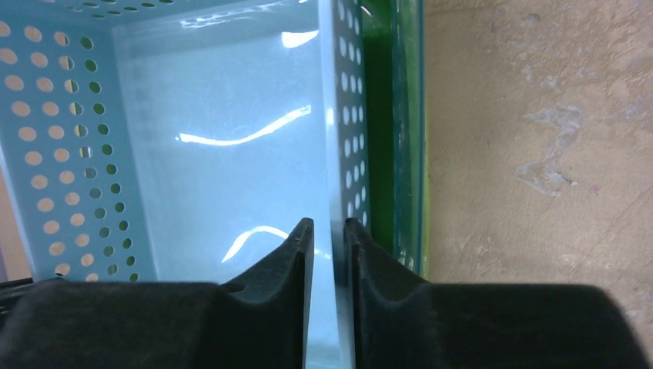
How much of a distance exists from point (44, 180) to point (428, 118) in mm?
259

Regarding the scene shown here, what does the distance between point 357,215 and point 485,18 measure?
160 mm

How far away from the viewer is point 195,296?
0.034 metres

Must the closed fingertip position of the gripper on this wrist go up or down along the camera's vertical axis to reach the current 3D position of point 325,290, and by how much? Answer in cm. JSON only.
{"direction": "down", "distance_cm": 5.8}

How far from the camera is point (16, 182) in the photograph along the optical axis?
199 millimetres

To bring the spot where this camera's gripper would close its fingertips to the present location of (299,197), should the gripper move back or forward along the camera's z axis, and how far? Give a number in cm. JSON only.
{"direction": "forward", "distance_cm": 9.4}

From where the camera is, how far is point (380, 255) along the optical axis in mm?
99

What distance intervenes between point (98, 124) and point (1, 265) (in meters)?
0.513

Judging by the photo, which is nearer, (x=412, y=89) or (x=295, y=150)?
(x=412, y=89)

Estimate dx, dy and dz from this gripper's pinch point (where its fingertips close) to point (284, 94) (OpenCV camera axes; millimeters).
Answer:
(-32, -82, 81)

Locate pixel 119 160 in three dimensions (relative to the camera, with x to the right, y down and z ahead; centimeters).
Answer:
(-16.4, -2.3, 25.5)

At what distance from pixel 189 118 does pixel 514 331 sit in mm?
263

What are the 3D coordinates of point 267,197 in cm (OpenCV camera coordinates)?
(-4.9, 0.6, 25.1)

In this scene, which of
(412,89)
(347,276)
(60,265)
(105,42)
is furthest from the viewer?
(105,42)

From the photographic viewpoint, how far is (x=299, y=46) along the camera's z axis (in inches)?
8.67

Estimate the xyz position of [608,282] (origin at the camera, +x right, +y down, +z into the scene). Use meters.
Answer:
(0.181, 0.061, 0.217)

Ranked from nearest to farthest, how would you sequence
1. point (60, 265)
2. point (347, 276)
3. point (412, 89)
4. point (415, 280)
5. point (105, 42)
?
point (415, 280)
point (347, 276)
point (412, 89)
point (60, 265)
point (105, 42)

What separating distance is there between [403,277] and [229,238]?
8.32 inches

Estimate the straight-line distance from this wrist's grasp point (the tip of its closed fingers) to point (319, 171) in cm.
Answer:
9.0

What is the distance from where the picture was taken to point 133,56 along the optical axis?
248 millimetres

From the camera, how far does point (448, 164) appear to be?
0.795 ft

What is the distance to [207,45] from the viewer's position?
0.236m

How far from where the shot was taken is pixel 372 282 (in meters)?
0.078

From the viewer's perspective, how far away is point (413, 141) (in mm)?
199

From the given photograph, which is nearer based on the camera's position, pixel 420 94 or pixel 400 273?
pixel 400 273

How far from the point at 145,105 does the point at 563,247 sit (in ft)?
1.048

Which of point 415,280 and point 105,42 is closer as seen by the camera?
point 415,280
